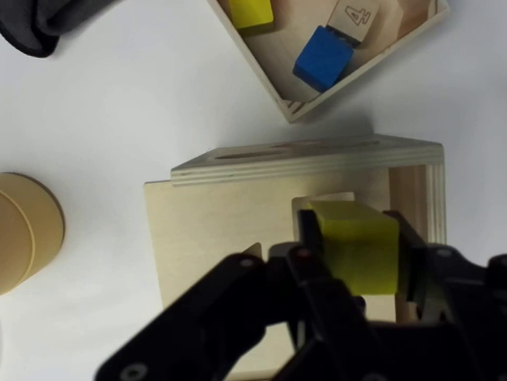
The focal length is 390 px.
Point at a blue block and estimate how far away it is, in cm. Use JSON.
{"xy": [322, 62], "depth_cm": 26.4}
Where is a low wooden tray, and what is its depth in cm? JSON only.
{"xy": [406, 16], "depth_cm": 30.7}
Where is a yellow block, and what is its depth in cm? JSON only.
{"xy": [359, 232], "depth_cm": 14.6}
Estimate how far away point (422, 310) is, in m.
0.124
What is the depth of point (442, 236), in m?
0.210
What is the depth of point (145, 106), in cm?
32.8
